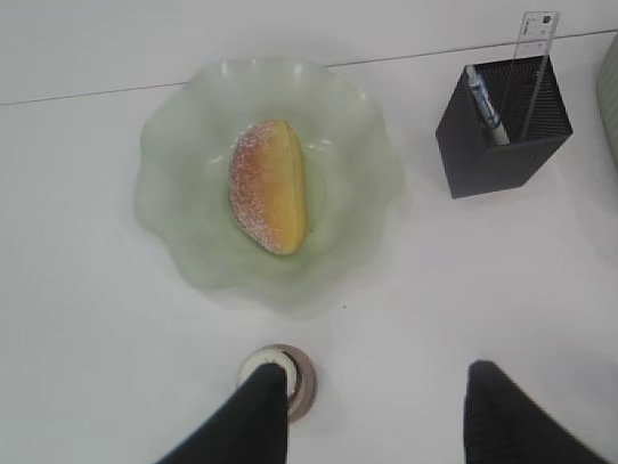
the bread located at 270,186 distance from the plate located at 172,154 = 97 mm
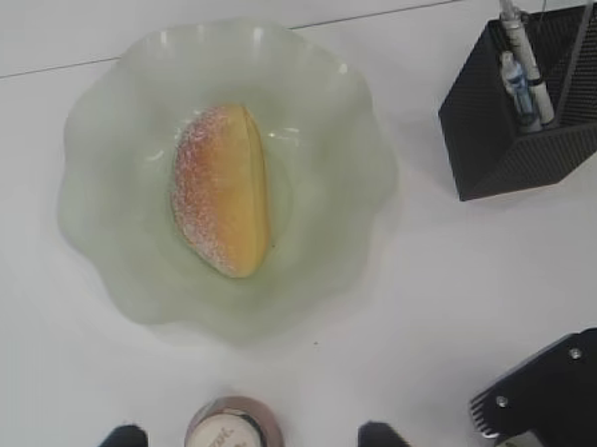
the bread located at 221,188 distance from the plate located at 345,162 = 94 mm
